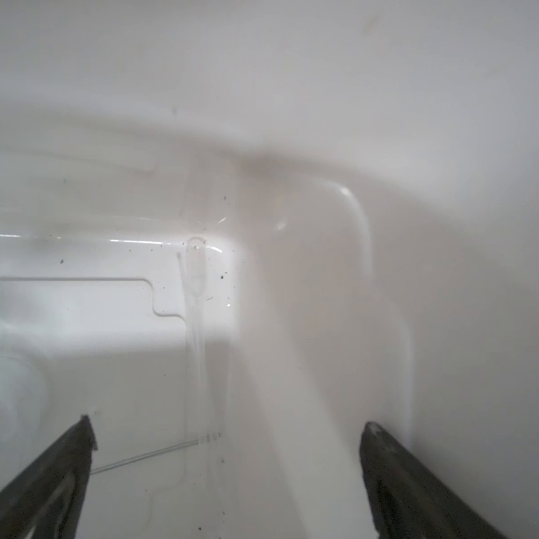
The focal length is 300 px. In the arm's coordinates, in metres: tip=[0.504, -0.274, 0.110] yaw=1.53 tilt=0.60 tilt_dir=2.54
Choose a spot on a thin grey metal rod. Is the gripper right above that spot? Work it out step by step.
Thin grey metal rod: at (213, 436)
Going straight down, the gripper lands at: (170, 366)
Error right in the image ≈ 0.027 m
Error up in the image ≈ -0.043 m
Image right, in the arm's axes = (cos(yaw), sin(yaw)) = (cos(1.53), sin(1.53)) = (0.041, 0.999)
Image up, in the arm's axes = (-sin(yaw), cos(yaw)) = (-0.999, 0.041)
Move = error right · image right + error up · image up = 0.027 · (0.041, 0.999) + (-0.043) · (-0.999, 0.041) = (0.044, 0.025) m
New position = tip + move = (0.504, -0.274) + (0.044, 0.025) = (0.548, -0.249) m
Distance to move = √(0.044² + 0.025²) = 0.051 m
Lined up (within 0.02 m)? 0.051 ≥ 0.02, so no
